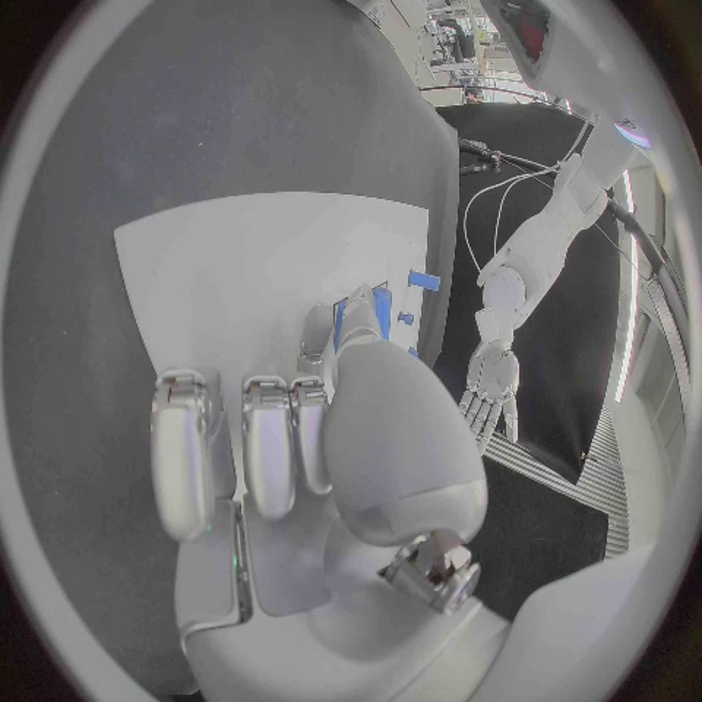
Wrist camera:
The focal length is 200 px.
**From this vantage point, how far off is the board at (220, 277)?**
roughly 0.089 metres

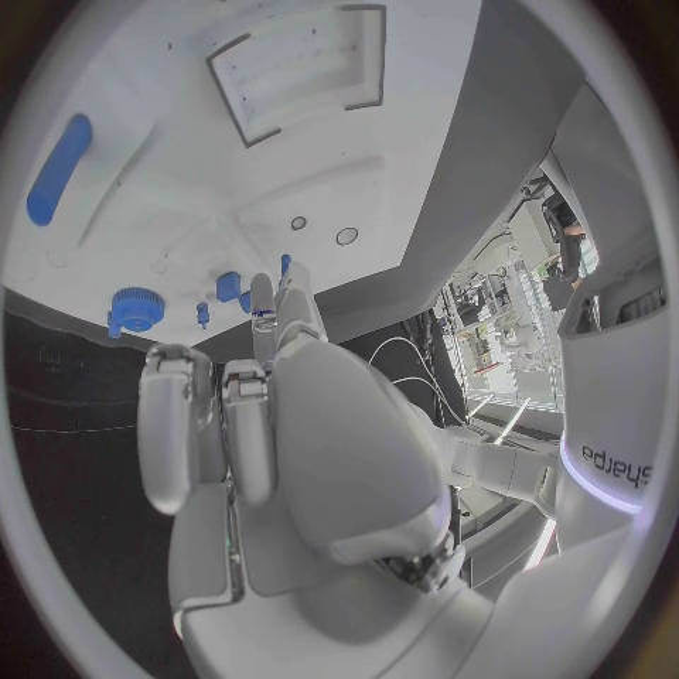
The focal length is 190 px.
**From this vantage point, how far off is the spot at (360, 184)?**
roughly 0.127 metres

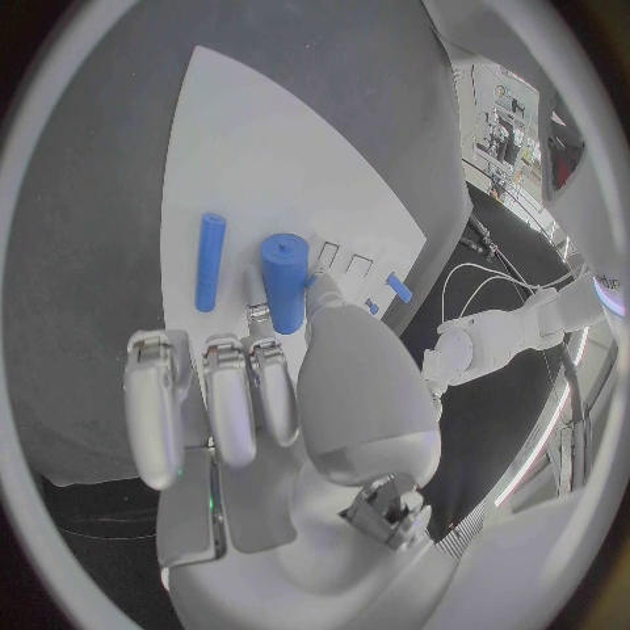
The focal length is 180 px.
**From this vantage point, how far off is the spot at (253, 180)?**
roughly 0.094 metres

